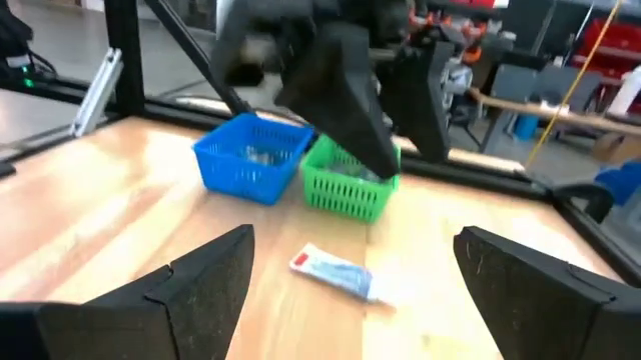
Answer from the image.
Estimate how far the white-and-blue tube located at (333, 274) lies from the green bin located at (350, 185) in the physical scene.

4.4 in.

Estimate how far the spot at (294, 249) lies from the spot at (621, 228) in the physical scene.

113.8 in.

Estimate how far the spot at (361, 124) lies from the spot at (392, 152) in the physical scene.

0.9 in.

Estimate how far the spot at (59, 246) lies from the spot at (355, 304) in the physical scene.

10.2 in.

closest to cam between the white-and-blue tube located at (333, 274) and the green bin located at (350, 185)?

The white-and-blue tube.

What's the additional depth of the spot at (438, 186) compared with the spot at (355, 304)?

9.3 in.

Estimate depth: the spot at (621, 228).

89.5 in.

